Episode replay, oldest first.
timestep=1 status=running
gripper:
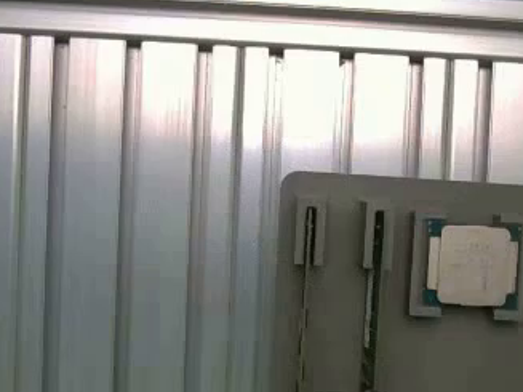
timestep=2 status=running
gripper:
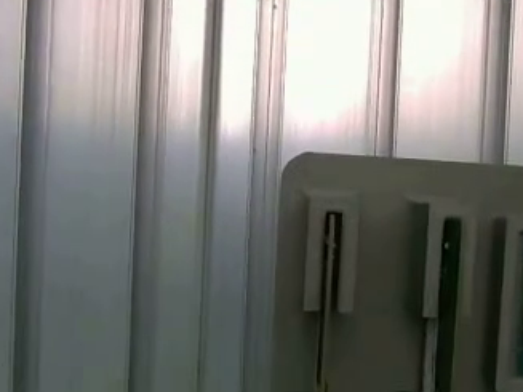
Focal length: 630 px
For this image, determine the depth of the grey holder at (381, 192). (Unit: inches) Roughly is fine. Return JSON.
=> {"result_in": 8}
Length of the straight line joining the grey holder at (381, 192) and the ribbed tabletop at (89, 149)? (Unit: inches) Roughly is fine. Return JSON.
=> {"result_in": 4}
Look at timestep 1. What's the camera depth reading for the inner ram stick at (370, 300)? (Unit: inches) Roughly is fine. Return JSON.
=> {"result_in": 13}
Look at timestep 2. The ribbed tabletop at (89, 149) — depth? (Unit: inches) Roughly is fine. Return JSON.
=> {"result_in": 9}
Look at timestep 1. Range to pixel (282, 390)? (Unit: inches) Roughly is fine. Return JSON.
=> {"result_in": 13}
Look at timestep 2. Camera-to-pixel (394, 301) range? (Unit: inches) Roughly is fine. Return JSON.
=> {"result_in": 8}
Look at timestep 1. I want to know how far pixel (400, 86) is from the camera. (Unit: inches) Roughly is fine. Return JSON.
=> {"result_in": 14}
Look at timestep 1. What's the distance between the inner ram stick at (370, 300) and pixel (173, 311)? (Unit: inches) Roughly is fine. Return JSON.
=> {"result_in": 4}
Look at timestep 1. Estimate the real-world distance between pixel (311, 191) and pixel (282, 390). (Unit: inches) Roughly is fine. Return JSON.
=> {"result_in": 4}
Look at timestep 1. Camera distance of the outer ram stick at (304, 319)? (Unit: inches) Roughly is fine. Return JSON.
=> {"result_in": 13}
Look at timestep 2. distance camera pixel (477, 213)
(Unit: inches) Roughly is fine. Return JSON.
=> {"result_in": 8}
